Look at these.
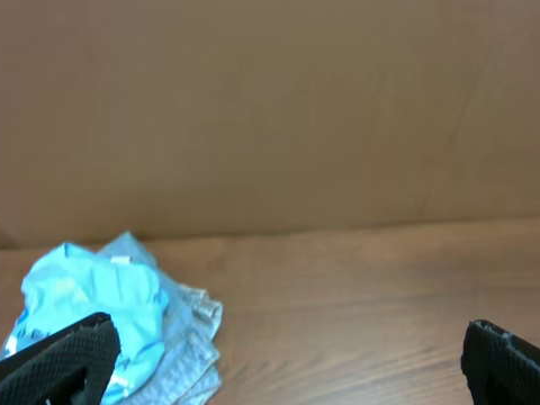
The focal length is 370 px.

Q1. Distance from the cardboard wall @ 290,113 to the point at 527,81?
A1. Approximately 0.360 meters

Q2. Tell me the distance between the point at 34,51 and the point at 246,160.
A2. Approximately 0.318 meters

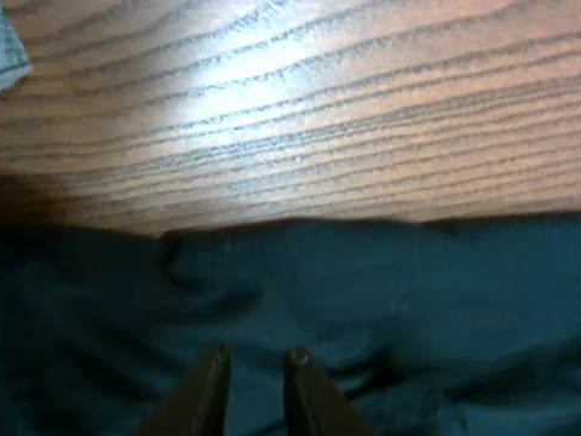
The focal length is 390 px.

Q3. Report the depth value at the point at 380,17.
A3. Approximately 0.167 meters

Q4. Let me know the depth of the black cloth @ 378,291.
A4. Approximately 0.205 meters

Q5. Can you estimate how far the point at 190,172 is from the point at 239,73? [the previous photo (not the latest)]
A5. Approximately 0.200 meters

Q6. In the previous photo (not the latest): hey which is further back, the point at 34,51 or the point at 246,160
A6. The point at 246,160

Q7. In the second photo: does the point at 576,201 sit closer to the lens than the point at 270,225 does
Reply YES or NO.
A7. NO

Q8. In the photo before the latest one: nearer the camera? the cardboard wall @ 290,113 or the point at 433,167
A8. The cardboard wall @ 290,113

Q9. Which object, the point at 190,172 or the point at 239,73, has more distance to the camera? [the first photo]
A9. The point at 190,172

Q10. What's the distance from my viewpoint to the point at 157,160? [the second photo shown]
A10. Approximately 0.155 meters

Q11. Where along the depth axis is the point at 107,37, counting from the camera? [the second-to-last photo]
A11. Approximately 0.465 meters

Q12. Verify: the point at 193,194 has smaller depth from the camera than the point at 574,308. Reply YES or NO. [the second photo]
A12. YES

